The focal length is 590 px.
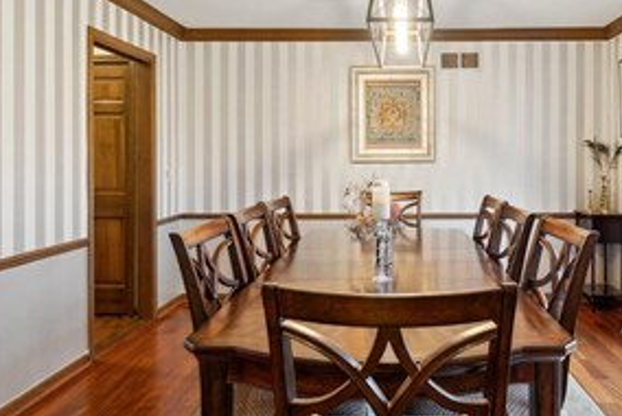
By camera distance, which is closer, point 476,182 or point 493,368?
point 493,368

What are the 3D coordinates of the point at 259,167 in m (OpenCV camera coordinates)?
(-0.42, -0.38, 5.37)

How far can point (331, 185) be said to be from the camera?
17.3 ft

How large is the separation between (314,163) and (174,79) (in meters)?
1.40

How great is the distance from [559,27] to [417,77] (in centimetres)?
132

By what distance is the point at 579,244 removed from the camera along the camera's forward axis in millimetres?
1868

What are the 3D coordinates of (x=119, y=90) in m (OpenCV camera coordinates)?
(-1.49, -0.96, 4.91)

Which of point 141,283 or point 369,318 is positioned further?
point 141,283

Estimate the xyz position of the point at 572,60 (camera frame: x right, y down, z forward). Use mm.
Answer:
(2338, -1318, 4857)

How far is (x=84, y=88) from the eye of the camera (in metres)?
3.86

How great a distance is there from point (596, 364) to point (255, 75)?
361cm

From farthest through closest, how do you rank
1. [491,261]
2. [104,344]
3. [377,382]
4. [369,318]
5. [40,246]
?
[104,344] → [40,246] → [491,261] → [377,382] → [369,318]

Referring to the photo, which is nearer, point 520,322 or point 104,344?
point 520,322

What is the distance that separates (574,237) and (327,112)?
3534 millimetres

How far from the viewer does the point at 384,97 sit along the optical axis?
16.9 feet

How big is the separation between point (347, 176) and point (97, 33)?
2294 millimetres

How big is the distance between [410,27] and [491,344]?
74.0 inches

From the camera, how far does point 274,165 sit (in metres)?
5.34

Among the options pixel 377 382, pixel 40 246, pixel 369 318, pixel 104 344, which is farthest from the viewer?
pixel 104 344

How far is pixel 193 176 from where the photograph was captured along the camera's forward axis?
546 cm

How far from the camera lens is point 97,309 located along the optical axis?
508 centimetres

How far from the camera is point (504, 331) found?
1.17 m

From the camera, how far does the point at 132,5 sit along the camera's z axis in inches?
172
